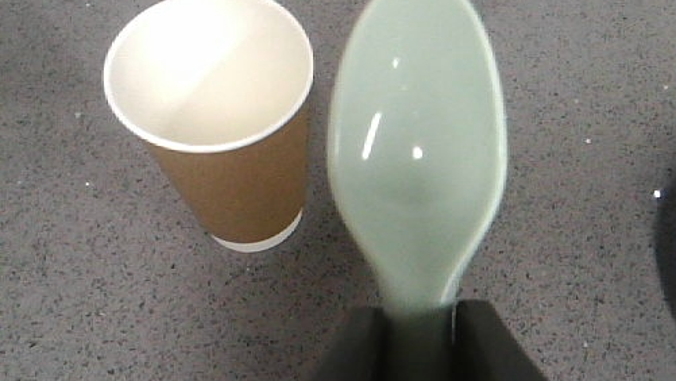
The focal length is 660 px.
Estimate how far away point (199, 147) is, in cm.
26.5
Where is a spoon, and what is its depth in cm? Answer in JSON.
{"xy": [417, 116], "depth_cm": 12.5}
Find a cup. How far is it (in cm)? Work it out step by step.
Position in the image: (209, 69)
Opposite edges: (156, 4), (304, 193)
Size in pixels = sqrt((304 - 156)^2 + (193 - 4)^2) = 240 px
Real size ≈ 11.6 cm
Distance = focal length * real size / size in pixels = 660 * 11.6 / 240 = 31.9 cm
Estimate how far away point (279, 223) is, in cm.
35.8
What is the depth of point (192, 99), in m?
0.336
